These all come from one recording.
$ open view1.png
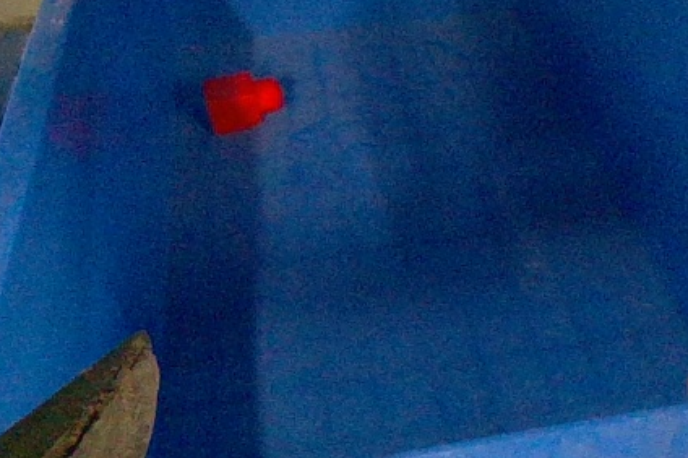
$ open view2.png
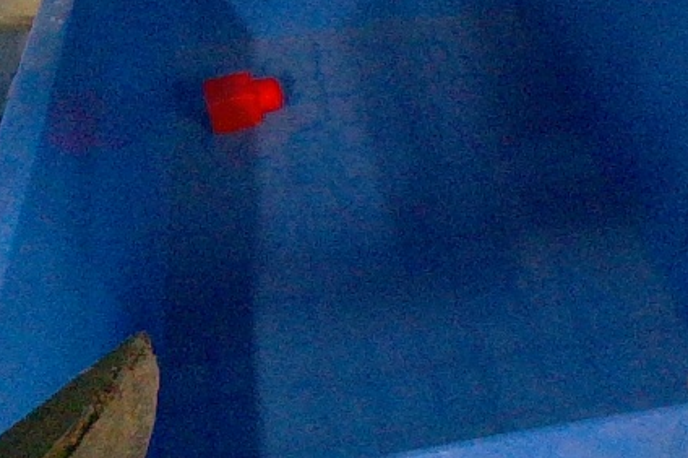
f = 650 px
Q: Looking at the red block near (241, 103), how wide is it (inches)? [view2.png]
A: 2.4 inches
